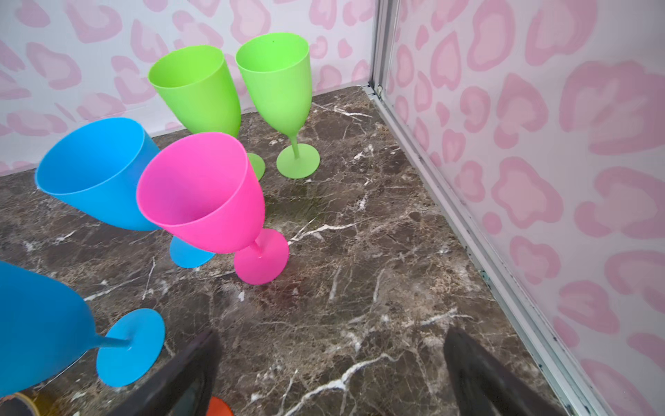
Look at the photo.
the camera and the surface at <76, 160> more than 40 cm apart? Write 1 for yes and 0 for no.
0

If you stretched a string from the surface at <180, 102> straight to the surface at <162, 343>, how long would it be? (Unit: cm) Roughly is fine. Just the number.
26

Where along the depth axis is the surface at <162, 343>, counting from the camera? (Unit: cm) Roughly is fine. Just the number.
27

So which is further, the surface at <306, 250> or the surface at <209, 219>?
surface at <306, 250>

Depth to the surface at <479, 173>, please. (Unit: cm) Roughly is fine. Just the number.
35

